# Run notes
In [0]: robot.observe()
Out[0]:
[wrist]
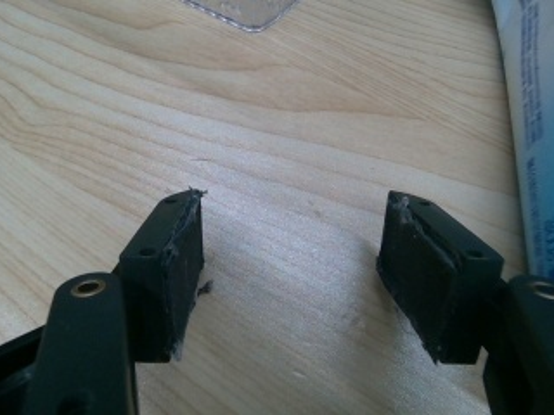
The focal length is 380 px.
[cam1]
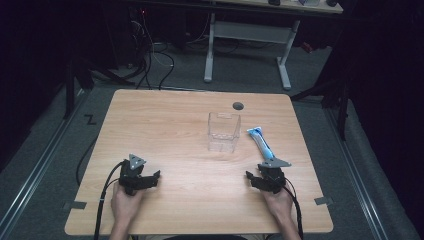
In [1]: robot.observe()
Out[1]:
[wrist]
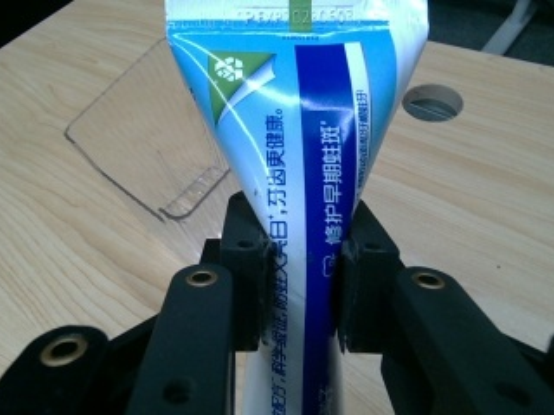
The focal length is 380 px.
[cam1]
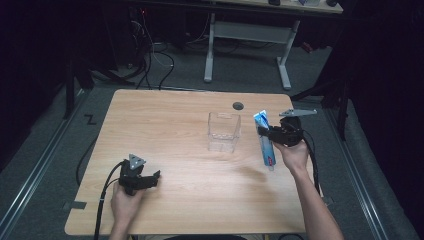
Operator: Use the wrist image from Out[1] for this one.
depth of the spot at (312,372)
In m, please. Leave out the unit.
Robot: 0.089
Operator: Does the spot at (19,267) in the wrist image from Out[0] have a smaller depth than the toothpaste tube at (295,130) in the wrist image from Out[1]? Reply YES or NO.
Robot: NO
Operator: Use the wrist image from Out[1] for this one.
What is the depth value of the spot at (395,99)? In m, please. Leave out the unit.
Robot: 0.082
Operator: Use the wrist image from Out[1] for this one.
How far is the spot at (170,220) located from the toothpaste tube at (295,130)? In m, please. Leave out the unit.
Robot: 0.108
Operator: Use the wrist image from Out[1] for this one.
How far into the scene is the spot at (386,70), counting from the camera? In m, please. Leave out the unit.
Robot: 0.079
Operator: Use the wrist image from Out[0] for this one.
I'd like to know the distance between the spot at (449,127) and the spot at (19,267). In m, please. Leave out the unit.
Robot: 0.147
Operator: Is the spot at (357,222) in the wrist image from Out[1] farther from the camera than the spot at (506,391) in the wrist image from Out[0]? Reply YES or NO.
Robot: YES
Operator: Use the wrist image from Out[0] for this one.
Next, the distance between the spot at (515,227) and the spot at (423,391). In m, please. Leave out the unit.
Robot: 0.059
